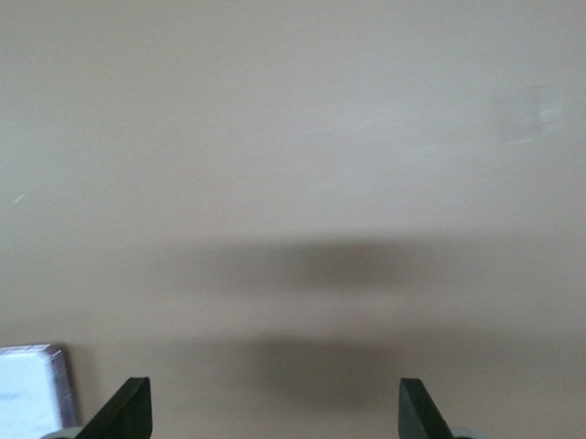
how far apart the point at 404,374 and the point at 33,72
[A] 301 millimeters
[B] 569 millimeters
[A]
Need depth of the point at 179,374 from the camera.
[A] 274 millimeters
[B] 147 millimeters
[A]
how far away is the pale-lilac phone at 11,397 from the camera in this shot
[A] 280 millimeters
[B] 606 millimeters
[A]
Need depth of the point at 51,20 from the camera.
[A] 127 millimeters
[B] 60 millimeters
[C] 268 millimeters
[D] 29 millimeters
[C]
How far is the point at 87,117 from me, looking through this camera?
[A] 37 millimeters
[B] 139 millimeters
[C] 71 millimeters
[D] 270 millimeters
[D]
